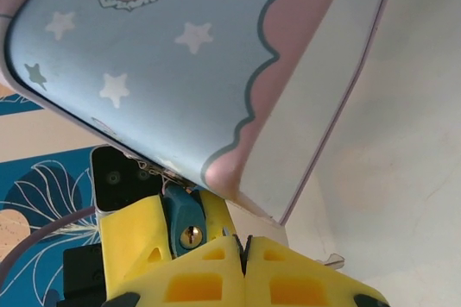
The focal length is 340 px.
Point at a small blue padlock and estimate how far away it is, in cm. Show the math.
Position in the image: (184, 222)
Opposite edges: (168, 220), (204, 214)
Size in the image = √((204 − 168)² + (220 − 214)²) = 36 px
Physical size ≈ 1.3 cm
Depth = focal length × physical size ÷ size in the image = 340 × 1.3 ÷ 36 = 12.3 cm
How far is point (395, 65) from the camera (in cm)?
25.9
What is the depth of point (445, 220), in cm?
23.6
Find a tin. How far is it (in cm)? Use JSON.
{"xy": [184, 41], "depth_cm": 6.3}
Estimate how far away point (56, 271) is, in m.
0.693
